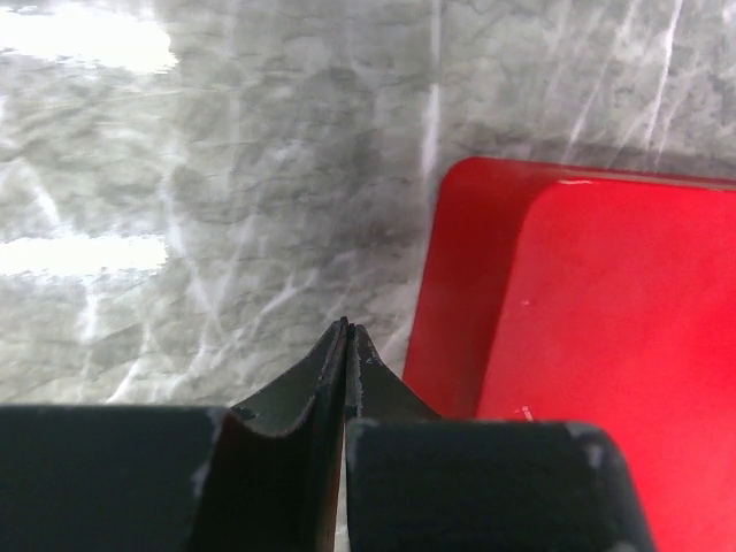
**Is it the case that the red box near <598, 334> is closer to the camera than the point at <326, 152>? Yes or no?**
yes

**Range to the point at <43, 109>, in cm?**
12.5cm

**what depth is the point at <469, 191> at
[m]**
0.143m

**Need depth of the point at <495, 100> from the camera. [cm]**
16.0cm

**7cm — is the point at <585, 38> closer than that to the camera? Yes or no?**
no

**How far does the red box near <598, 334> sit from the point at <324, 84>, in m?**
0.113m

